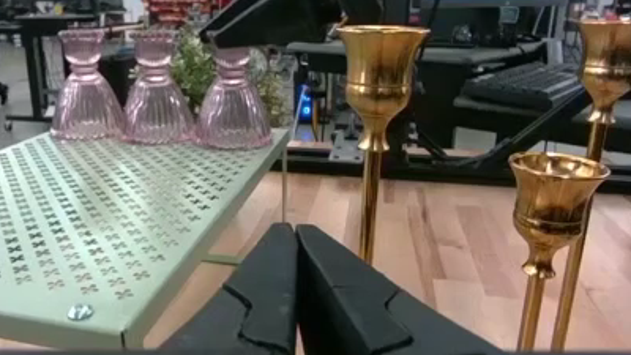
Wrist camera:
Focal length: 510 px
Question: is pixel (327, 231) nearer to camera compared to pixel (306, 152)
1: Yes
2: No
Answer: 1

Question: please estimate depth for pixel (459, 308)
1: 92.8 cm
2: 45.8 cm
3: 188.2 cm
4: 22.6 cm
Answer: 2

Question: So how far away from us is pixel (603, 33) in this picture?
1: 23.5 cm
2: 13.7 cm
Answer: 1

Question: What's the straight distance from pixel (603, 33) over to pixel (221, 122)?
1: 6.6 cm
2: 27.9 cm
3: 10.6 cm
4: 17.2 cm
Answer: 2

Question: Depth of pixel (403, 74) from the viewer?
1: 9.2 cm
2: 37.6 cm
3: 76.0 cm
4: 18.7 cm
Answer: 4

